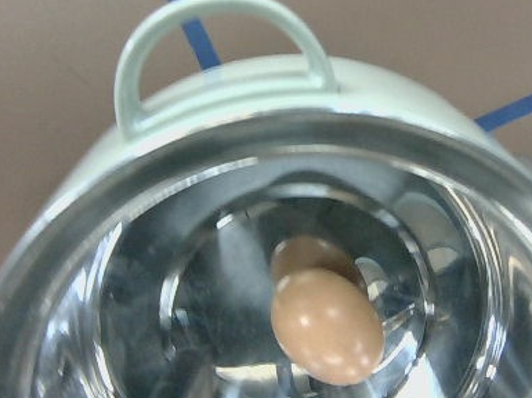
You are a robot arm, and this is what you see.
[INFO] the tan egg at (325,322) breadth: 5.5 cm.
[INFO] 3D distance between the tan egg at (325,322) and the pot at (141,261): 9.0 cm.
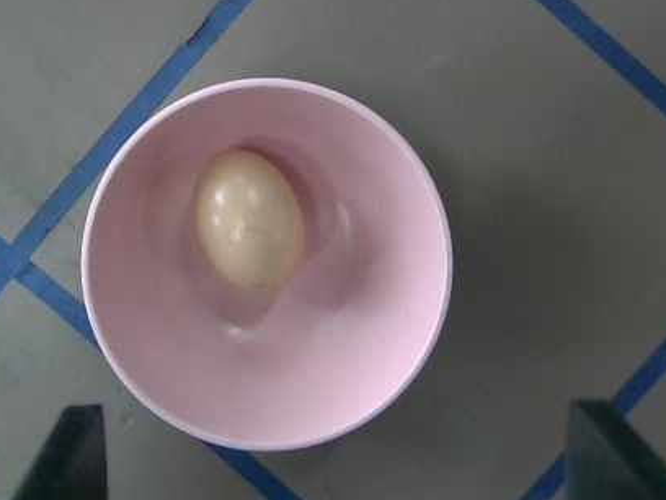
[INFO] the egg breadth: 4.4 cm.
